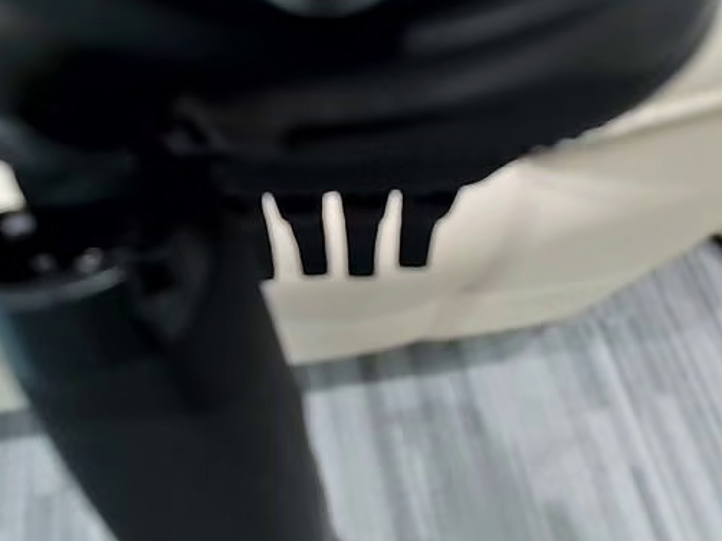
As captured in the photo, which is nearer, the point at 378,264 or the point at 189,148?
the point at 189,148

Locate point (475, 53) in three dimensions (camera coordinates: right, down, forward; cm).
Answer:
(1.3, -2.4, 4.9)

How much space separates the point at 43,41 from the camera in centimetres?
4.8

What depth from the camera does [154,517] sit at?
0.288ft

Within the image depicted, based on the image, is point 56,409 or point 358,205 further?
point 358,205

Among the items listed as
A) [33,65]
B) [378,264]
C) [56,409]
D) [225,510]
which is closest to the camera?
[33,65]

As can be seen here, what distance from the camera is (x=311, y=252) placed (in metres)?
0.121

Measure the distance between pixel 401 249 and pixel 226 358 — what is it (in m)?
0.067

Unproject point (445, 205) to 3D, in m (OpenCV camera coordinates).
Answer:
(0.021, -0.016, 0.109)

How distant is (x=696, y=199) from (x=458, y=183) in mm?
347

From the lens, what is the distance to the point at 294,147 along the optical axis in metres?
0.061

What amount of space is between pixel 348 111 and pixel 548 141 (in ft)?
0.097

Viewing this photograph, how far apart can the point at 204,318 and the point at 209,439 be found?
26 millimetres

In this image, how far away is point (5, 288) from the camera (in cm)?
6.4

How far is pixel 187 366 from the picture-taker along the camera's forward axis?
76 mm

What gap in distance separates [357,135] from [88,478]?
0.079 meters

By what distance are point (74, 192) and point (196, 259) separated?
0.066ft

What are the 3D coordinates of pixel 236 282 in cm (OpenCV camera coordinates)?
(-2.4, 0.2, 8.2)

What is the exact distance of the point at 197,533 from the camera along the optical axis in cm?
9.4

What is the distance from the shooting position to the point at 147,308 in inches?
2.73

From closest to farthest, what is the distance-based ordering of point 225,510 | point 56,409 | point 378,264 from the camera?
point 56,409 < point 225,510 < point 378,264

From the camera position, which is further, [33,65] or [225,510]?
[225,510]

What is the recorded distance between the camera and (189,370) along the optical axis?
0.252ft
